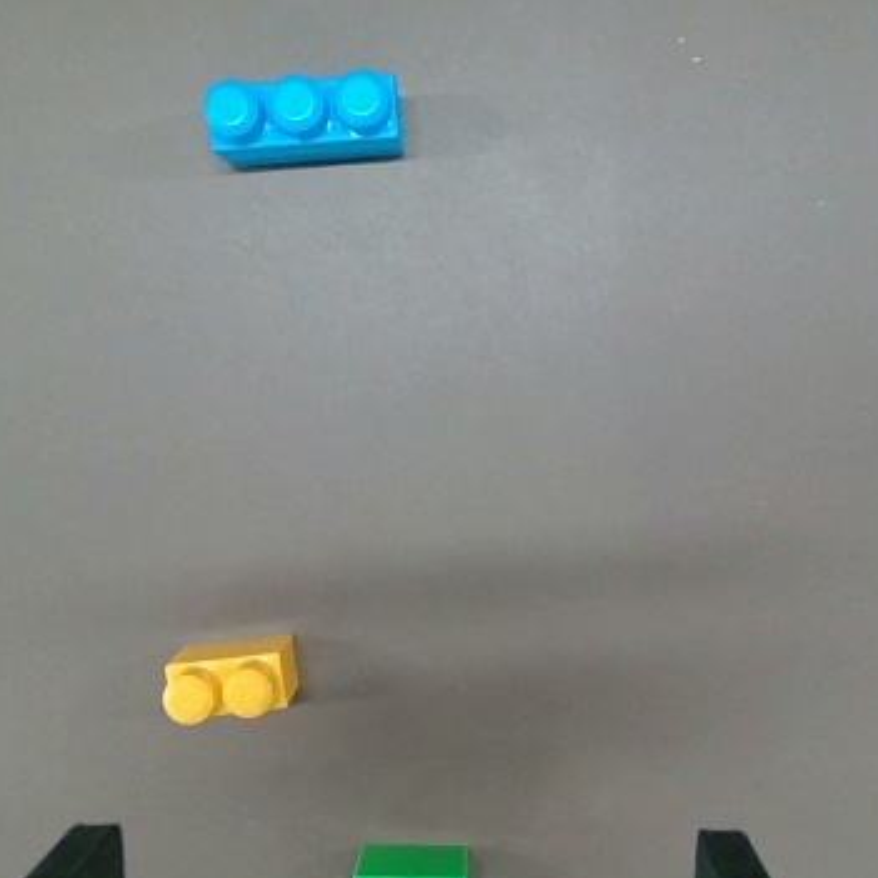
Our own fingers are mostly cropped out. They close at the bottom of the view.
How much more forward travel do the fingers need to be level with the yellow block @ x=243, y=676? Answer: about 333 millimetres
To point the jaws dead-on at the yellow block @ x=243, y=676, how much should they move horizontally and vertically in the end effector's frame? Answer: 110 millimetres left, 66 millimetres down
